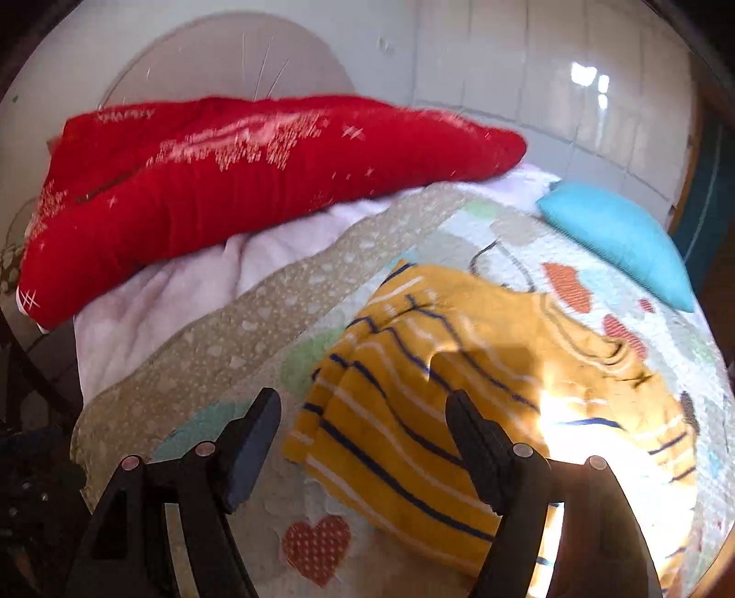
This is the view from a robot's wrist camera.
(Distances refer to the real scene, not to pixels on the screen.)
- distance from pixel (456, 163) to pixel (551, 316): 18.3 inches.
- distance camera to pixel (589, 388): 7.5 inches.
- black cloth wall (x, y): No black cloth wall in this image.
